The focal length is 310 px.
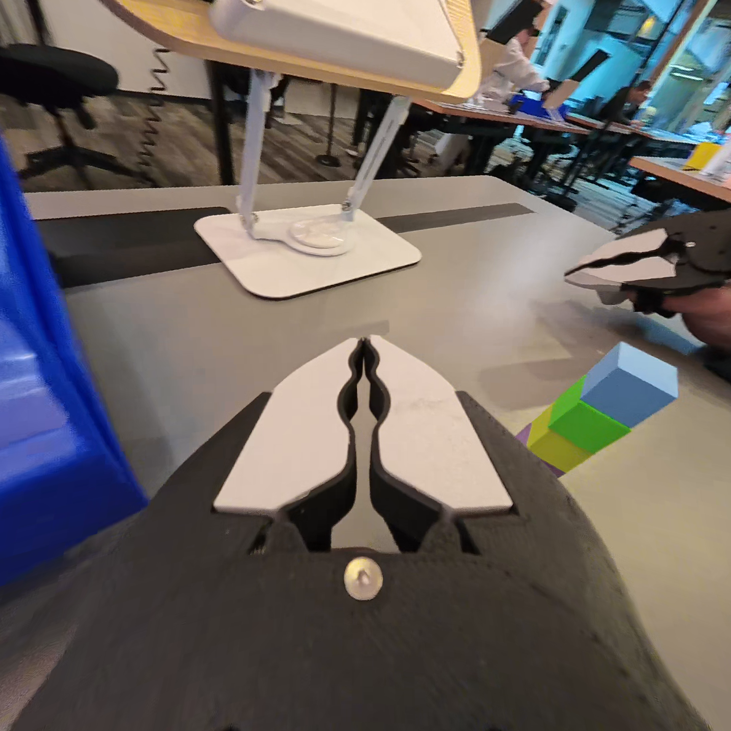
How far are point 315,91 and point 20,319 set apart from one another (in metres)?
5.301

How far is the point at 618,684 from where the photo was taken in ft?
0.128

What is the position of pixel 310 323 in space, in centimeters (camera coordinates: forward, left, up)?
(26.6, 4.7, 3.7)

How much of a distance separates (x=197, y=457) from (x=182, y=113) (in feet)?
14.525

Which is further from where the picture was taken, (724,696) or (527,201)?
(527,201)

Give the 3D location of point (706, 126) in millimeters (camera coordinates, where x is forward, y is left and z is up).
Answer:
(4702, -5233, 3663)

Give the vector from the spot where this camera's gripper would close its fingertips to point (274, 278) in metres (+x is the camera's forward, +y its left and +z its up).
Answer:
(0.150, 0.087, 0.073)

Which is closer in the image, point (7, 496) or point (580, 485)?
point (7, 496)

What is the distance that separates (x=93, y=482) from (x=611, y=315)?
50.0cm

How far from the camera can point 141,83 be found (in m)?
3.094

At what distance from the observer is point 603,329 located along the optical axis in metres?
0.357

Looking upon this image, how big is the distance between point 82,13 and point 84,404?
4.540 metres

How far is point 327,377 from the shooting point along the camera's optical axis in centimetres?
10.0

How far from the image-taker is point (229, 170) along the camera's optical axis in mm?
1661

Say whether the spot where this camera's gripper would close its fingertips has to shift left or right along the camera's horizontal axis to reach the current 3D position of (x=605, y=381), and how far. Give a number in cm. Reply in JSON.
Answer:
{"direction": "right", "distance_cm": 11.2}

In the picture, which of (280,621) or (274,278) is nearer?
(280,621)

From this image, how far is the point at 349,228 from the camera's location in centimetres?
39.6

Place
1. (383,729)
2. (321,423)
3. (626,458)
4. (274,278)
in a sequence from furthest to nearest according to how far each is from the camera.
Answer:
(274,278) → (626,458) → (321,423) → (383,729)

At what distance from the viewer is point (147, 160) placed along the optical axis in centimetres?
219.0

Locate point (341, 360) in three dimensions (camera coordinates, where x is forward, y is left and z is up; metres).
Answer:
(0.109, 0.008, 0.002)

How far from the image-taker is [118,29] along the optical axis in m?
2.775

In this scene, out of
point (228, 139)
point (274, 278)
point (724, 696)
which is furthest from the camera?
point (228, 139)

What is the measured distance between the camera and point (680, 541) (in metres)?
0.194

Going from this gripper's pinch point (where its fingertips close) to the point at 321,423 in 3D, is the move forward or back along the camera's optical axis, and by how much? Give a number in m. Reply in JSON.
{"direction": "back", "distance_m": 0.060}

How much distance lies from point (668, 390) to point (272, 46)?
0.928 feet

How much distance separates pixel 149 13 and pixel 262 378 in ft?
0.656

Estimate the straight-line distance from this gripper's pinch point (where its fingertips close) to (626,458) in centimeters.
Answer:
23.1
